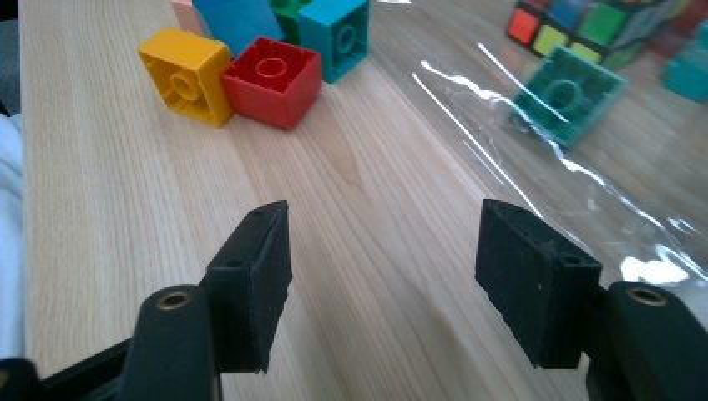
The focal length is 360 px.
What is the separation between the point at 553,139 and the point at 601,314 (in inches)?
4.43

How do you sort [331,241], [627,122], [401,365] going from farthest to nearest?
[627,122] → [331,241] → [401,365]

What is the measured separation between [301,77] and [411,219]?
7.5 cm

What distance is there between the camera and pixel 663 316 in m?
0.058

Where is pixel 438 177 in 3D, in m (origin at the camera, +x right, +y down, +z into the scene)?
(0.035, -0.009, 0.152)

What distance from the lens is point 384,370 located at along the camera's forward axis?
11.1 cm

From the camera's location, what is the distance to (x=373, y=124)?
0.552 feet

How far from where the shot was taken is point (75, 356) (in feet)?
0.368

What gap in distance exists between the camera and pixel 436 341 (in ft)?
0.380

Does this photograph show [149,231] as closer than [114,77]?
Yes

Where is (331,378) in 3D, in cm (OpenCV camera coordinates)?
(-0.7, 5.4, 11.0)

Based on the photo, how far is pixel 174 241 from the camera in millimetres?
134

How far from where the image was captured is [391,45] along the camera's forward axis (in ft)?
0.661

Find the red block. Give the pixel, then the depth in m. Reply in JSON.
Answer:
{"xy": [273, 79], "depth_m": 0.154}

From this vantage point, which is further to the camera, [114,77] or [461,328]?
[114,77]

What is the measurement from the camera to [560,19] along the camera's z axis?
17.8 centimetres

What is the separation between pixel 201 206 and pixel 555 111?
15.1 cm

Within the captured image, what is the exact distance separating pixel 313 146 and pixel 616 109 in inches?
5.85
